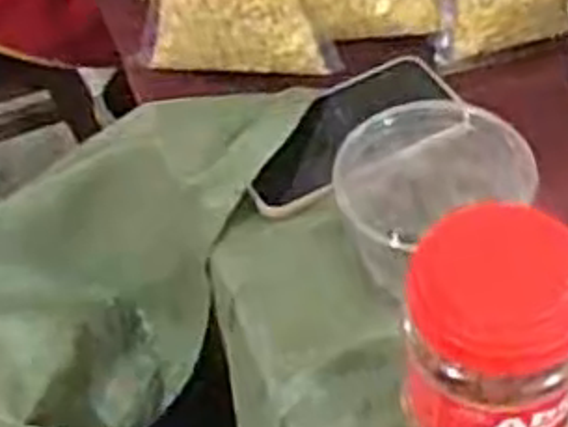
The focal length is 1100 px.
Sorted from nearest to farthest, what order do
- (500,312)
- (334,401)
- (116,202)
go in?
(500,312) < (334,401) < (116,202)

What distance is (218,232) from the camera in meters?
0.71

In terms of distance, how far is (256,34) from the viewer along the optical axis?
2.450 feet

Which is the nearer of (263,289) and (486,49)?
(263,289)

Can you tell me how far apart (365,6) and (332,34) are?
0.04 m

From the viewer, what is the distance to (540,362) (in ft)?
1.64

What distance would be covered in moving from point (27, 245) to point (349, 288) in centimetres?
27.6

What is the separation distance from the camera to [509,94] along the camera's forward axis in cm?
76.0

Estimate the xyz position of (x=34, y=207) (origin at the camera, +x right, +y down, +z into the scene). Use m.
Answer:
(-0.180, -0.004, 0.797)

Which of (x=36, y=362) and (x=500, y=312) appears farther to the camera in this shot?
(x=36, y=362)

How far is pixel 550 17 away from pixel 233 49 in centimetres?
21.8

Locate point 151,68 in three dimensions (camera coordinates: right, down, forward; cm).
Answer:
(-9.6, -10.5, 80.4)

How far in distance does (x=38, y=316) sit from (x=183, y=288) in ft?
0.34

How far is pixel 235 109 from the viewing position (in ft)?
2.42

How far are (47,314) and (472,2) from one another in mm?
364

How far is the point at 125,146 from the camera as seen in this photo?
0.74m

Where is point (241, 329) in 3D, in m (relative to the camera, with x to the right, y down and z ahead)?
(-0.026, 0.070, 0.665)

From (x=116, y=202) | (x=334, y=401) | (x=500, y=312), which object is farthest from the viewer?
(x=116, y=202)

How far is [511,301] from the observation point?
0.51 m

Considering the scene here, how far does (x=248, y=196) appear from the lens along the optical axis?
0.71m

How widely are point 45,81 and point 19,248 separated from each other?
365 mm

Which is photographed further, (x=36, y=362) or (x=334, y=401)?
(x=36, y=362)

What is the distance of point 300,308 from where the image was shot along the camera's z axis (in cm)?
64.8
